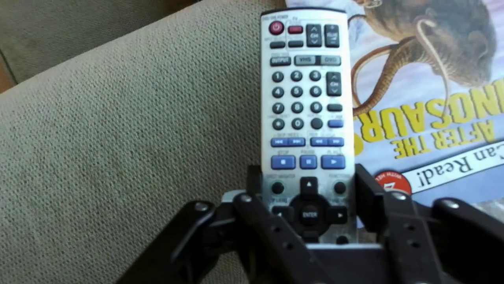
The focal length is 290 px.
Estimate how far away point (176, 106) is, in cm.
20.6
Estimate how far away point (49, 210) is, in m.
0.20
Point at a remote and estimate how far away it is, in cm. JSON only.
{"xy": [307, 116], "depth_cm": 15.7}
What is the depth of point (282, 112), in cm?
15.7
